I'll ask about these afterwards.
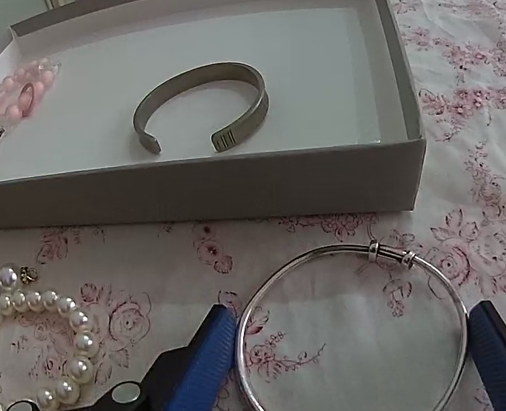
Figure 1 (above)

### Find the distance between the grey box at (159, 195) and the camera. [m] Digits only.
0.140

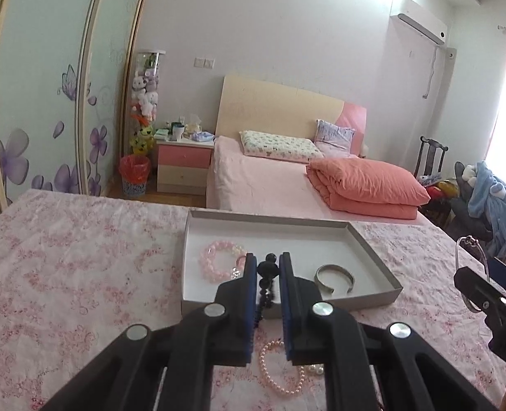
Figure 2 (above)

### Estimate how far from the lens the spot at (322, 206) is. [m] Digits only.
1.365

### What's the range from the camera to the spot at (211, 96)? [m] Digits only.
2.088

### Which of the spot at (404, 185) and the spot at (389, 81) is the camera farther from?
spot at (389, 81)

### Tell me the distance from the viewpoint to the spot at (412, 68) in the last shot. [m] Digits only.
2.191

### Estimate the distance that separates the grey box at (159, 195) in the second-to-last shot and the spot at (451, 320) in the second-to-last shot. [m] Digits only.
0.106

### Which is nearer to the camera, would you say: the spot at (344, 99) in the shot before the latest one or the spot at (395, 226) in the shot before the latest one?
spot at (395, 226) in the shot before the latest one

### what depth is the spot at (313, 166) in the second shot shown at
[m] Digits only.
1.645

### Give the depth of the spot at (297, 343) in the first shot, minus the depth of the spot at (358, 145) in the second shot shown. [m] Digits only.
-2.268

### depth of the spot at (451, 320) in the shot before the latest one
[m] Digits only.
0.109

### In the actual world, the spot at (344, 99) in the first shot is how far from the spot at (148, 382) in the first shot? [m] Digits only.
0.150

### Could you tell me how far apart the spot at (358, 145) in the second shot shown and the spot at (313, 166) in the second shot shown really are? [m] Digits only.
1.059

